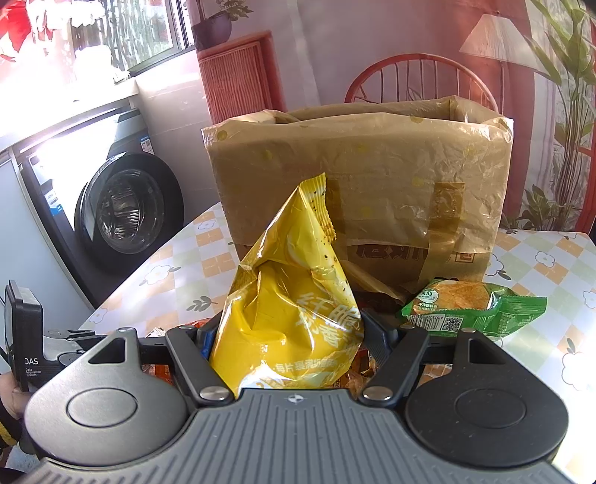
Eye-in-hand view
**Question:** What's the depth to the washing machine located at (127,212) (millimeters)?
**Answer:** around 1170 millimeters

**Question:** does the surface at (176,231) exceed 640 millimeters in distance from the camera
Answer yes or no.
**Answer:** yes

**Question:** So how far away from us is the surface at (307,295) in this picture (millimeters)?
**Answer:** around 117 millimeters

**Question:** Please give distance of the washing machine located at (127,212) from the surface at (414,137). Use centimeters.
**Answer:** around 134.4 centimeters

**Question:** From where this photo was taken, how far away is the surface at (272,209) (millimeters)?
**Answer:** around 276 millimeters

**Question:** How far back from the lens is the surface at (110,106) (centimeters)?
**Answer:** around 83.0 centimeters

